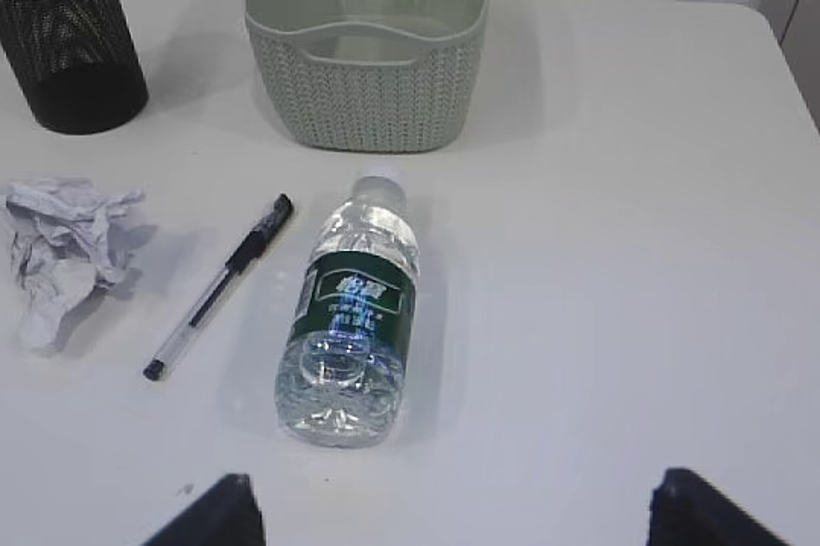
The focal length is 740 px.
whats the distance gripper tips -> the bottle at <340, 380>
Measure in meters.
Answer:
0.221 meters
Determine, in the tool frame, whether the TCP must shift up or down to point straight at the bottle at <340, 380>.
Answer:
down
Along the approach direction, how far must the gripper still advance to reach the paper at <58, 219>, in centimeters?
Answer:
29.6 centimeters
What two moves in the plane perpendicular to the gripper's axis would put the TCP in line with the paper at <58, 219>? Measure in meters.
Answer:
left 0.204 meters / down 0.035 meters
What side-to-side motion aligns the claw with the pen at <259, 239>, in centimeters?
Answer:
left 11.1 centimeters
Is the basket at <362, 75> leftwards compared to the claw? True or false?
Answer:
true
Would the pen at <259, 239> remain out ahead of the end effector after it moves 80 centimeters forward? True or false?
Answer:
false
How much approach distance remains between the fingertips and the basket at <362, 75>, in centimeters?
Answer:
38.5 centimeters
